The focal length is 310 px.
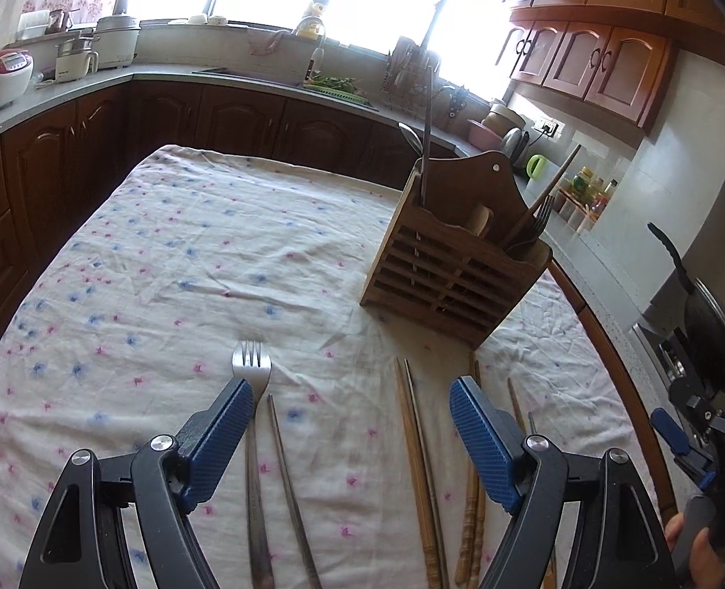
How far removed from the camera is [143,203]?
1.000 feet

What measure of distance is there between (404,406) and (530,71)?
1627 mm

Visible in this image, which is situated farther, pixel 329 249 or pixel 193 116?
pixel 193 116

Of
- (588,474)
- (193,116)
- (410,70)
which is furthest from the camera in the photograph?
(410,70)

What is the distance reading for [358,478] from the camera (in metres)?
0.18

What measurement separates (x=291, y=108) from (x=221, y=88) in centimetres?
29.7

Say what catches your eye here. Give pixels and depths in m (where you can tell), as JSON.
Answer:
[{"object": "single metal chopstick", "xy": [292, 503], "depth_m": 0.157}, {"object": "flowered tablecloth", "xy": [175, 268], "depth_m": 0.254}, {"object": "black pan", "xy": [713, 339]}, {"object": "metal fork", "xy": [253, 451], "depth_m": 0.172}, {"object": "slatted wooden utensil holder", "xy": [452, 268], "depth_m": 0.273}]

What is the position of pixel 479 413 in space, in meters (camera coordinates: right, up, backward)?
(0.038, -0.038, -0.091)

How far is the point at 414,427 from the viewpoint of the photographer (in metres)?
0.23

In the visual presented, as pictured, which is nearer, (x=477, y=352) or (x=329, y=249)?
(x=477, y=352)

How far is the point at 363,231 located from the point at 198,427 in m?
0.37

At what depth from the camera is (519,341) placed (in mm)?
369

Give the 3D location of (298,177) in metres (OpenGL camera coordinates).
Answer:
(-0.103, 0.190, -0.477)

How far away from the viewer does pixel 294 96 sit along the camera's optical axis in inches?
39.09

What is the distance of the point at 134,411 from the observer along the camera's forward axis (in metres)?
0.15

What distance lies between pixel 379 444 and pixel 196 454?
16.6cm

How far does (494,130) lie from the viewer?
1365 millimetres

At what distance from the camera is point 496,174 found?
272 millimetres
